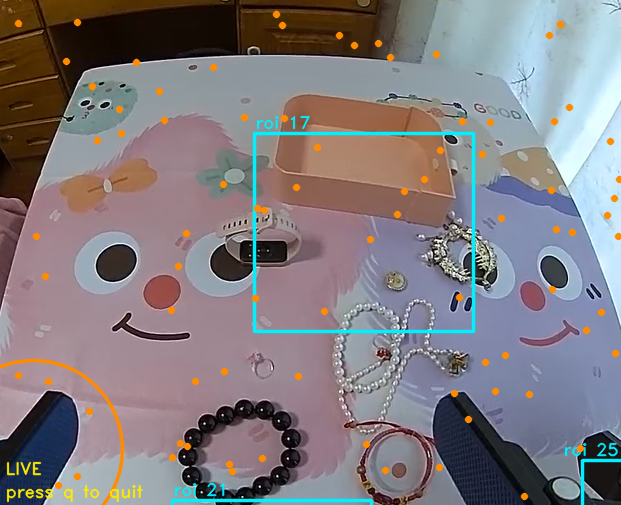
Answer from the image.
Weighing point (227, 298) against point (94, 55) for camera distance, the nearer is point (227, 298).
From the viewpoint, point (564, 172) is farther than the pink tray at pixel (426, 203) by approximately 0.103 meters.
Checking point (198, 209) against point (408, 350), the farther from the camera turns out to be point (198, 209).
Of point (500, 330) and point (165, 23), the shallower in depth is point (500, 330).
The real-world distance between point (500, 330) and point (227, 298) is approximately 0.258 meters.
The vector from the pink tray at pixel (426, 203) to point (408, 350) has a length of 0.142 meters.
